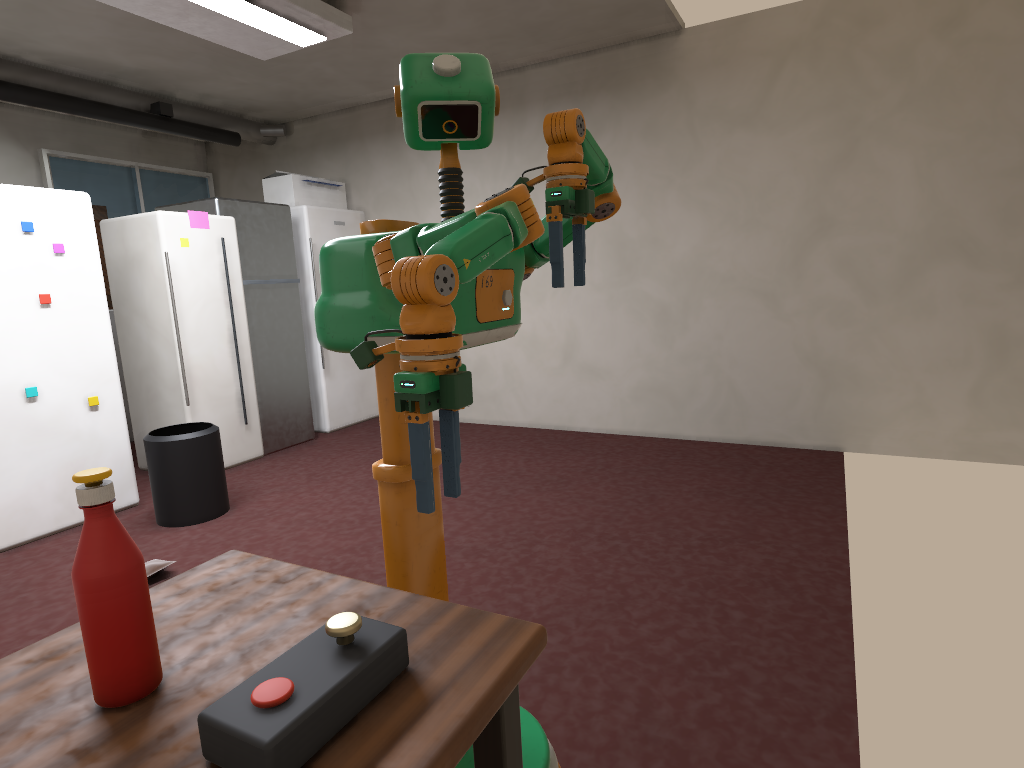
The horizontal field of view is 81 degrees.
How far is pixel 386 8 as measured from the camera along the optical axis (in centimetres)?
334.5

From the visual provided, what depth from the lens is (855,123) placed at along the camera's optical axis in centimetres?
349.0

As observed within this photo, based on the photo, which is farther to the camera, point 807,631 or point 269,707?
point 807,631

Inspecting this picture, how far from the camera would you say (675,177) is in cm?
400.2

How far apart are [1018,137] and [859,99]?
2.642 ft

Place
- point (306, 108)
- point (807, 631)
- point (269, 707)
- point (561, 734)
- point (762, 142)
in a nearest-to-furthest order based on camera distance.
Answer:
point (269, 707), point (561, 734), point (807, 631), point (762, 142), point (306, 108)

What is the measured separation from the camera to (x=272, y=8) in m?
2.999

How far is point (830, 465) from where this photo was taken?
140.53 inches

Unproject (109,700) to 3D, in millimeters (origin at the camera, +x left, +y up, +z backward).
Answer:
(391, -308, -584)

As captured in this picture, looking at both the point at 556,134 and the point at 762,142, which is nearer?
the point at 556,134

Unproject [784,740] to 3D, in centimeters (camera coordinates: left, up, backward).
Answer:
(-68.6, -89.7, -151.3)

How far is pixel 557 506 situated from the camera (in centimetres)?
314.3

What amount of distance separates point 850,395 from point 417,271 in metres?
3.852

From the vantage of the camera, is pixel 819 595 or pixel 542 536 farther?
pixel 542 536

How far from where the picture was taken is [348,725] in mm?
550

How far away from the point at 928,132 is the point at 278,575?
13.120 ft

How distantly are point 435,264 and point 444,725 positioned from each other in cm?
42.9

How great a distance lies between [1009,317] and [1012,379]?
34.8 cm

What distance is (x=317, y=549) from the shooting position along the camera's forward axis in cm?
276.8

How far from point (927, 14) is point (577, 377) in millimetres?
2938

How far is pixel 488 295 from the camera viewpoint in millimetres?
1029

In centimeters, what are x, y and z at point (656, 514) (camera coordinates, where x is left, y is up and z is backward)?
(-71.5, -64.6, -297.3)

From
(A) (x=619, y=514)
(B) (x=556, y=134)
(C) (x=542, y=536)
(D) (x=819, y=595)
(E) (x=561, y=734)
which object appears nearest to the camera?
(B) (x=556, y=134)
